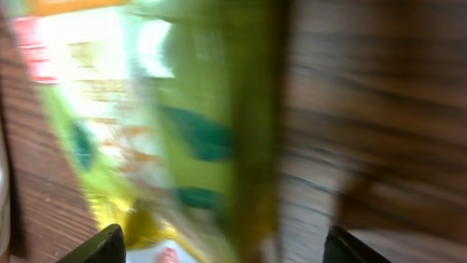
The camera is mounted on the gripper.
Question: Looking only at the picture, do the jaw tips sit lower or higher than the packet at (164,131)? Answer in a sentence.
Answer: The jaw tips are lower in the picture.

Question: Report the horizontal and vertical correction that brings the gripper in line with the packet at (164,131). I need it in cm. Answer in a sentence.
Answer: Correction is 1.4 cm to the left and 3.8 cm up.

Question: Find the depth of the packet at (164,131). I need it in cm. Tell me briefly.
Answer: 7.7 cm.

